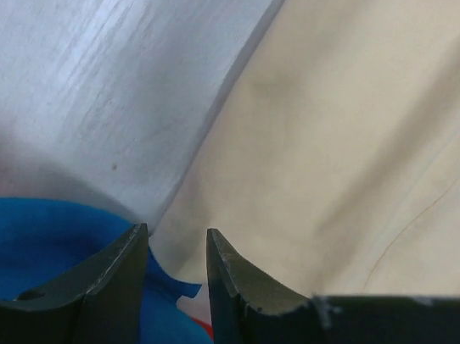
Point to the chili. I'd need a view that shows the chili, and this one doesn't.
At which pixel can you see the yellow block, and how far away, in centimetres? The camera can't see the yellow block from here.
